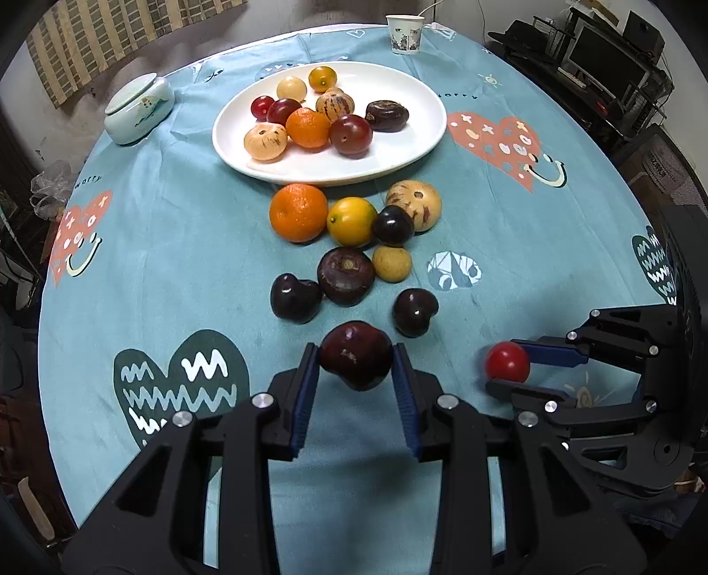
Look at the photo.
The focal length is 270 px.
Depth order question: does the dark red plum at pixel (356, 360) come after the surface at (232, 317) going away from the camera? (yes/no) No.
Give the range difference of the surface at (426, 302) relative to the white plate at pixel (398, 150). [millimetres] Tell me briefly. -72 millimeters, approximately.
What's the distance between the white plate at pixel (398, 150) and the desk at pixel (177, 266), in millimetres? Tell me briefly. 236 millimeters
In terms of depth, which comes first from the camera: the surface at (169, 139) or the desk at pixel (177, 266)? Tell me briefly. Going with the desk at pixel (177, 266).
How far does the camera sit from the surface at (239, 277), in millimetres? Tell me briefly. About 200 millimeters from the camera.
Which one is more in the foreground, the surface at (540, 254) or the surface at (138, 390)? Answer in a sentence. Pretty sure it's the surface at (138, 390).
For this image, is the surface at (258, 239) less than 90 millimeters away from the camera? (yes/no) No.
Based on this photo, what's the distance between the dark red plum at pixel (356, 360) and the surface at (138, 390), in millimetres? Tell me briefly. Close to 195 millimeters.
